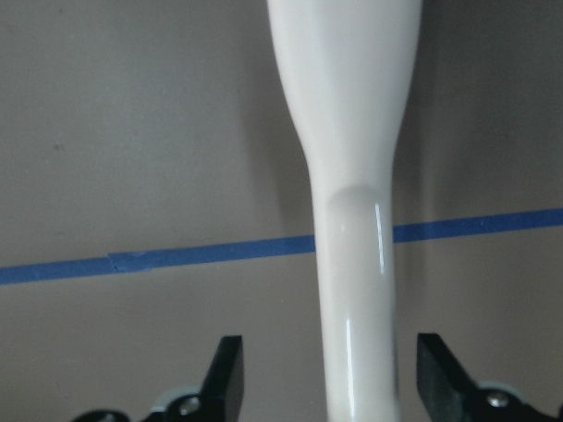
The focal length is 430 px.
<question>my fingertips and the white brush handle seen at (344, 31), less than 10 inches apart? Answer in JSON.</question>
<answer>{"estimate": true}</answer>
